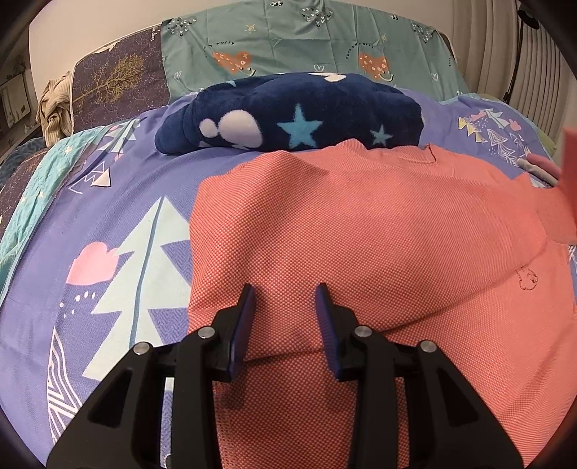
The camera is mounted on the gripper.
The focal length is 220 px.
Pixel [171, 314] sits 11.2 cm from the camera.
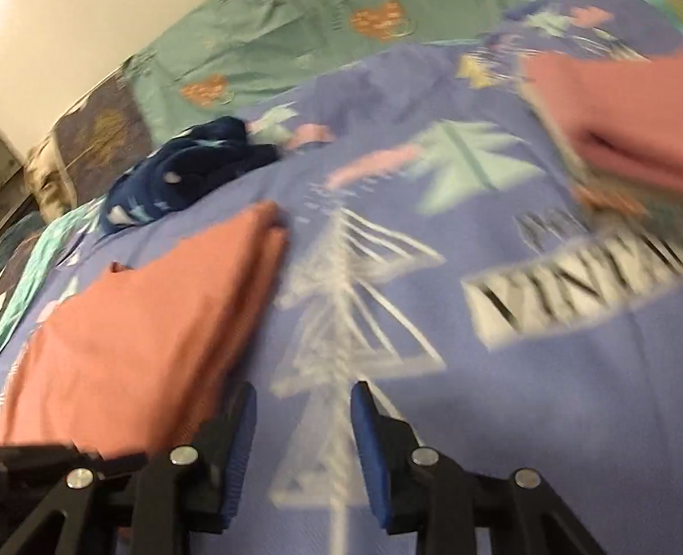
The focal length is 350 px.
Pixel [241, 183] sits 39.9 cm from the camera.
